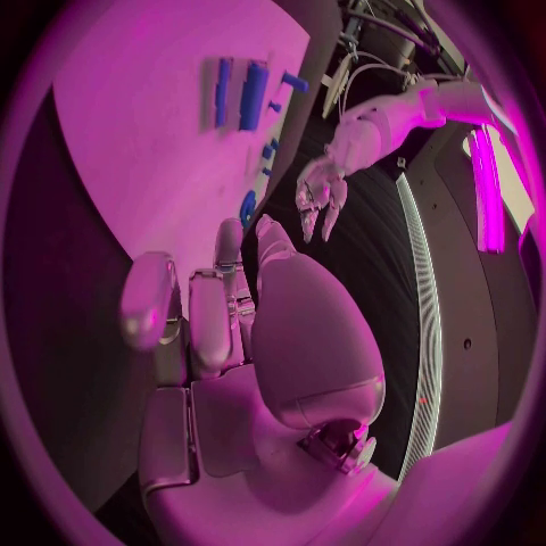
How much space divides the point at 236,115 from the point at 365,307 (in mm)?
1126

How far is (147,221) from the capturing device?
4.16 inches

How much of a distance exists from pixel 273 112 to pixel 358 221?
1.247 m

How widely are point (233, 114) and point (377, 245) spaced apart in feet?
4.803

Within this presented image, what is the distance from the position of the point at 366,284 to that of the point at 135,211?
1230mm

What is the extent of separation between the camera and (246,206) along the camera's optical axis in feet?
1.071

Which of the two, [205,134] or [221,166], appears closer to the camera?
[205,134]

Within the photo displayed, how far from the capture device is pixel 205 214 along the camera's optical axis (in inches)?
7.78

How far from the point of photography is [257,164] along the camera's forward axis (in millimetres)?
294

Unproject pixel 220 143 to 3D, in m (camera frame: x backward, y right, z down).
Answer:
(-0.151, -0.057, -0.121)

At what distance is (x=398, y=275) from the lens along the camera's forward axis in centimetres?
117.0

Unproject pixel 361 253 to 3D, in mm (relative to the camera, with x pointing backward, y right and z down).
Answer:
(-1067, 721, -121)

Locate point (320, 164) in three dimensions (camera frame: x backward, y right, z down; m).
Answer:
(-0.306, 0.117, -0.199)

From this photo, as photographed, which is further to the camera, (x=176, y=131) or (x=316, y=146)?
(x=316, y=146)

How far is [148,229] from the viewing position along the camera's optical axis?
110mm

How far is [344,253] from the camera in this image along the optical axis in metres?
1.007

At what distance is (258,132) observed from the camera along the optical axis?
21.6cm

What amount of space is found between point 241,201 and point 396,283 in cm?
149.4

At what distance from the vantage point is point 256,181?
34.6cm

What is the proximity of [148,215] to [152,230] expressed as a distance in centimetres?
1.5

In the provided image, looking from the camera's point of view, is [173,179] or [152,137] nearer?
[152,137]

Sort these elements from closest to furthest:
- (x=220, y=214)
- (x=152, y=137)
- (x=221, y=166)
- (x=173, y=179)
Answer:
(x=152, y=137) < (x=173, y=179) < (x=221, y=166) < (x=220, y=214)

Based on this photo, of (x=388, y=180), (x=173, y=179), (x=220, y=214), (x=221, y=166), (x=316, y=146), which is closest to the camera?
(x=173, y=179)
